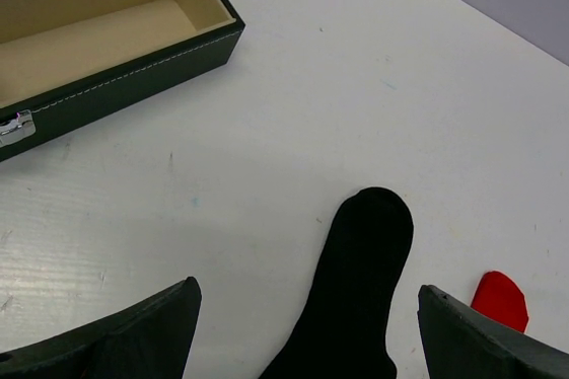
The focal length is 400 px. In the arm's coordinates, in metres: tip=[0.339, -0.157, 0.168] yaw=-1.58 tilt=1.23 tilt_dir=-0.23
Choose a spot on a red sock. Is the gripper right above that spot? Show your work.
Red sock: at (499, 298)
Spot straight below the gripper: (200, 321)
Offset right in the image ≈ 0.315 m
Offset up in the image ≈ 0.041 m
Image right, in the arm's axes = (cos(yaw), sin(yaw)) = (cos(-1.58), sin(-1.58)) = (-0.009, -1.000)
Image up, in the arm's axes = (-sin(yaw), cos(yaw)) = (1.000, -0.009)
Move = offset right × image right + offset up × image up = 0.315 × (-0.009, -1.000) + 0.041 × (1.000, -0.009) = (0.038, -0.315) m
Target = tip + move = (0.339, -0.157) + (0.038, -0.315) = (0.377, -0.472) m
Distance to move = √(0.038² + (-0.315)²) = 0.317 m
Lined up (within 0.02 m)? 0.317 ≥ 0.02, so no
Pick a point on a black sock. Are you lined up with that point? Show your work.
Black sock: at (332, 369)
Spot straight below the gripper: (200, 321)
Offset right in the image ≈ 0.105 m
Offset up in the image ≈ -0.032 m
Image right, in the arm's axes = (cos(yaw), sin(yaw)) = (cos(-1.58), sin(-1.58)) = (-0.009, -1.000)
Image up, in the arm's axes = (-sin(yaw), cos(yaw)) = (1.000, -0.009)
Move = offset right × image right + offset up × image up = 0.105 × (-0.009, -1.000) + (-0.032) × (1.000, -0.009) = (-0.033, -0.105) m
Target = tip + move = (0.339, -0.157) + (-0.033, -0.105) = (0.306, -0.262) m
Distance to move = √((-0.033)² + (-0.105)²) = 0.110 m
Lined up (within 0.02 m)? 0.110 ≥ 0.02, so no
